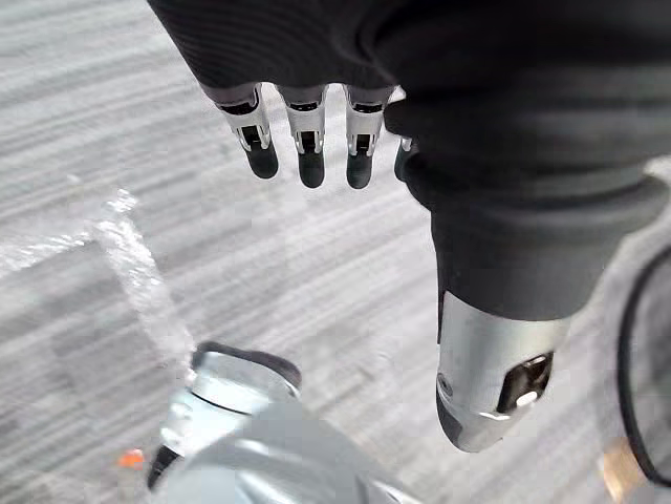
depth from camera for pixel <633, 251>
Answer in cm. Maybe 81.6 centimeters.
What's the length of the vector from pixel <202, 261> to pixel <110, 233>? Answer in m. Around 0.142 meters, point to point.
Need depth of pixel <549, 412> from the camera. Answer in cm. It's about 72.5 centimeters away.
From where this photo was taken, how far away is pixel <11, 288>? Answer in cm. Close to 45.9 centimeters.
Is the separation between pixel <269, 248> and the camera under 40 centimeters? No.
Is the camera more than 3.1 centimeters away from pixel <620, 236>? Yes.
